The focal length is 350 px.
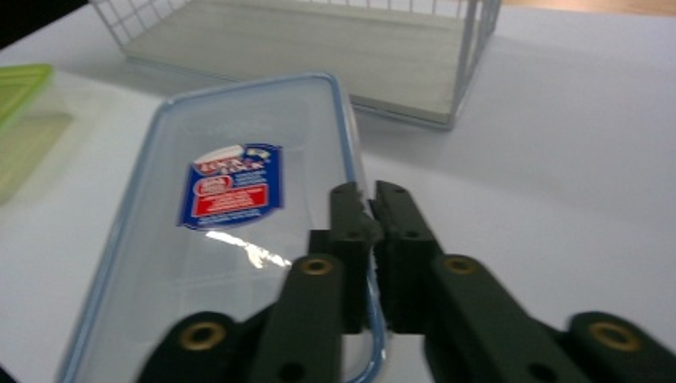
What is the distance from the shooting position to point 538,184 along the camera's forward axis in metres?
0.236

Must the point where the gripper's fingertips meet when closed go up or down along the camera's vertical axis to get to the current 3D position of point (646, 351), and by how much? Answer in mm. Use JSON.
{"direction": "down", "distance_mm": 17}

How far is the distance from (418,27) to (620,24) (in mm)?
193

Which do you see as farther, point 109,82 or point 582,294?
point 109,82

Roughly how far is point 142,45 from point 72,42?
0.137 meters

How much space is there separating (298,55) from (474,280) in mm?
330

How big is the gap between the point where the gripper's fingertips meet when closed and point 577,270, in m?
0.159

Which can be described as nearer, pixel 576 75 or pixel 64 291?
pixel 64 291

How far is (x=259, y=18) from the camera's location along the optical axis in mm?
413

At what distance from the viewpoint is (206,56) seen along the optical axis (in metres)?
0.376

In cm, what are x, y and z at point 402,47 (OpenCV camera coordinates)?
(6.3, -14.0, 33.5)

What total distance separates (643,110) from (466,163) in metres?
0.147

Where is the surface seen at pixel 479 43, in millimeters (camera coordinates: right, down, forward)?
(127, -132, 310)

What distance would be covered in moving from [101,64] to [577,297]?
0.521m

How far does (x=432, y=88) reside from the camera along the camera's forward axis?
0.291 metres

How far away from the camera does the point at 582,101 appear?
278 mm

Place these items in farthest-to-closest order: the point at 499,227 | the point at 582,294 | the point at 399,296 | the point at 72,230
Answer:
the point at 72,230 > the point at 499,227 > the point at 582,294 > the point at 399,296

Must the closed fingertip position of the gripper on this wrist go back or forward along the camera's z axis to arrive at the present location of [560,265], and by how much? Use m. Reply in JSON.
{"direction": "forward", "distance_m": 0.088}

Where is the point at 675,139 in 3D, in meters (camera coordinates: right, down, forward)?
(0.239, -0.036, 0.244)

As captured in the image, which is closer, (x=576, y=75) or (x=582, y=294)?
(x=582, y=294)

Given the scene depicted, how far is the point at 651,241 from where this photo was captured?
20.2 centimetres

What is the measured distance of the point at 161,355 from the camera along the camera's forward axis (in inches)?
2.01

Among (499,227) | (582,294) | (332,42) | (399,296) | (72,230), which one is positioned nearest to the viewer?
(399,296)

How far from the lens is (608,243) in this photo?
0.204 m

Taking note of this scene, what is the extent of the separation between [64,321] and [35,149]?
0.194 m

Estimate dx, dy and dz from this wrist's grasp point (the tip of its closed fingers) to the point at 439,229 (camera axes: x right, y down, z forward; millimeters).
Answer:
(57, 18, 111)

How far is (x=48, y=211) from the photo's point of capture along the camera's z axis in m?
0.275
